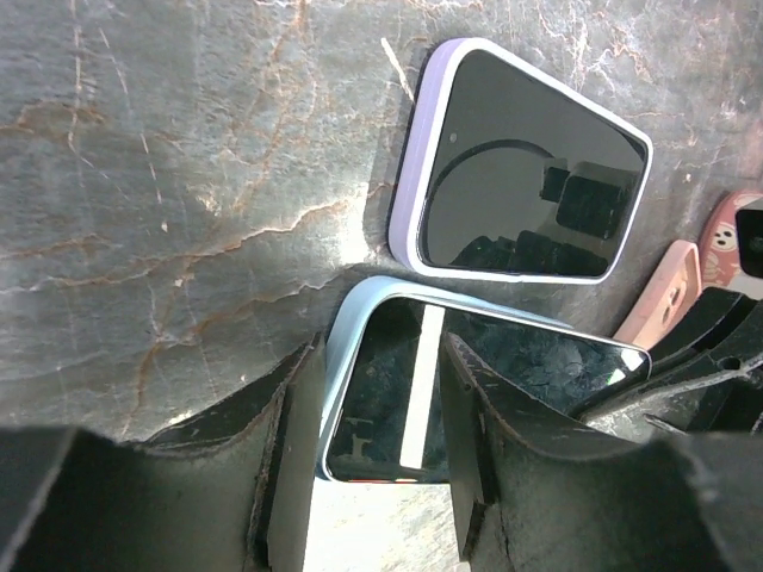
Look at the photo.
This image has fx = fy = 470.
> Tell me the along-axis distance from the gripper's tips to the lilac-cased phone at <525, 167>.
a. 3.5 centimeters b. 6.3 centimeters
b. 6.3 centimeters
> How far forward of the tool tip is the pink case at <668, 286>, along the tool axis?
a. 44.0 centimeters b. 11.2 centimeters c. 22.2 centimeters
b. 11.2 centimeters
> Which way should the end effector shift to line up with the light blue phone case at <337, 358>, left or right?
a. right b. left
b. left
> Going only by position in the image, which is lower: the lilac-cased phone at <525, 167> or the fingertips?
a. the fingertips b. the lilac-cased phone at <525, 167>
a. the fingertips
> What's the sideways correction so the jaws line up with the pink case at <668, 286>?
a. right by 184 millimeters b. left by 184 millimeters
a. right by 184 millimeters
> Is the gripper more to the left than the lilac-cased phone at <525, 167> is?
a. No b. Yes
b. Yes
